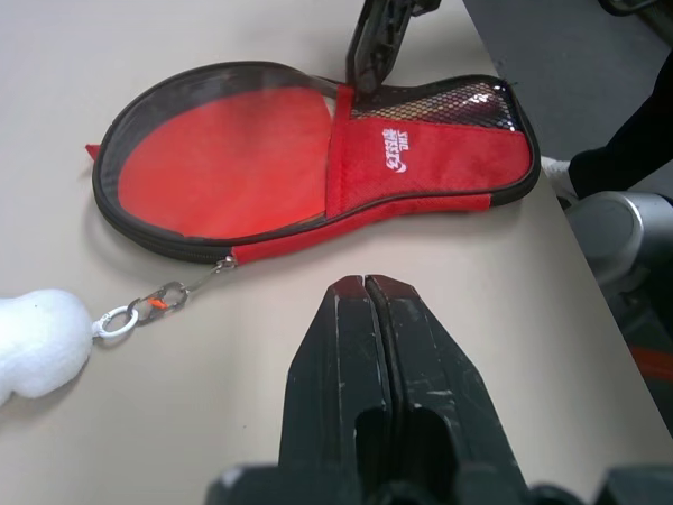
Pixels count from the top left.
1. I want to know how far the surface at (601, 415) is from the camera.
(A) 0.8 inches (B) 1.7 inches (C) 3.7 inches (D) 8.0 inches
D
2. Give me the depth of the surface at (498, 434).
(A) 4.8 inches (B) 1.2 inches (C) 2.4 inches
C
3. camera to the surface at (390, 343) distance pls
(A) 18.0 inches (B) 9.6 inches (C) 5.1 inches (D) 2.7 inches
D
4. Give me the range from the camera to the surface at (529, 356).
(A) 4.0 inches (B) 18.6 inches (C) 8.7 inches (D) 40.1 inches
C
5. Which is at less depth: the surface at (326, 393) or the surface at (233, 385)?
(A) the surface at (326, 393) (B) the surface at (233, 385)
A
